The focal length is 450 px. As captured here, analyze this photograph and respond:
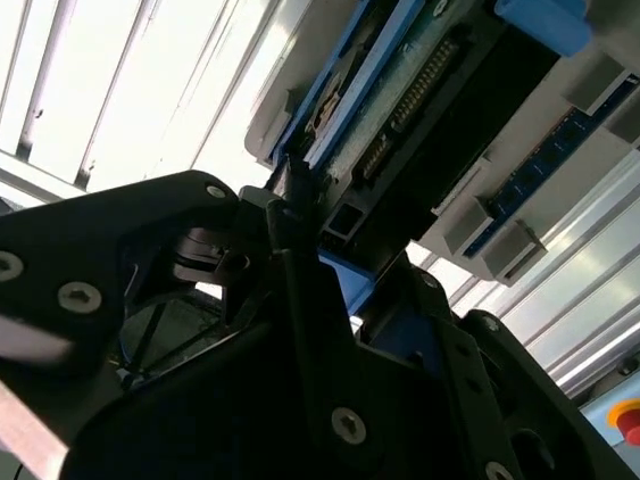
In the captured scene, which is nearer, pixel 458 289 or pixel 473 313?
pixel 473 313

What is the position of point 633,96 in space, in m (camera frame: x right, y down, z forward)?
(0.178, -0.082, 0.259)

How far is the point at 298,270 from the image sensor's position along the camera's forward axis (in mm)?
92

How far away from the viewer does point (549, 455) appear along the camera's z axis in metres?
0.09

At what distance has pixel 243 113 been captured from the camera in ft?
0.90

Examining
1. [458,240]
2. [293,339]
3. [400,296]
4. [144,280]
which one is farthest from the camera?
[458,240]

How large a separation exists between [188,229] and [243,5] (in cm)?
19.3

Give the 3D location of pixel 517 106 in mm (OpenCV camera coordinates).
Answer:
(44, -29, 100)

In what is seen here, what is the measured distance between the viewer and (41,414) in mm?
59

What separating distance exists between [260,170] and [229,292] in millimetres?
197

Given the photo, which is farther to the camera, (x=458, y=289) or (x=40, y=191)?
(x=458, y=289)

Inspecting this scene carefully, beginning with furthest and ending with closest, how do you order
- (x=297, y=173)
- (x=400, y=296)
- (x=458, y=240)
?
(x=458, y=240) > (x=297, y=173) > (x=400, y=296)

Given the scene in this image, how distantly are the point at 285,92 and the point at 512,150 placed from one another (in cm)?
14.3

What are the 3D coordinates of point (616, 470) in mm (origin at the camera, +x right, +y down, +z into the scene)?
(56, 44, 88)

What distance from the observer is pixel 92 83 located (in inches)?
10.44

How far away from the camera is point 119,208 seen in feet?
0.29

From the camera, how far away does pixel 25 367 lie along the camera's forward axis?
0.06 metres

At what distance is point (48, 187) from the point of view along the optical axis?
30.1 cm

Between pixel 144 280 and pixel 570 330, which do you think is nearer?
pixel 144 280

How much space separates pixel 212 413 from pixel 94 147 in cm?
27.3

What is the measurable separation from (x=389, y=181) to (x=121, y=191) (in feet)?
0.20

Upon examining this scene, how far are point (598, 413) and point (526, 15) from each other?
391 millimetres

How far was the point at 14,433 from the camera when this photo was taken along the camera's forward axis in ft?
0.20
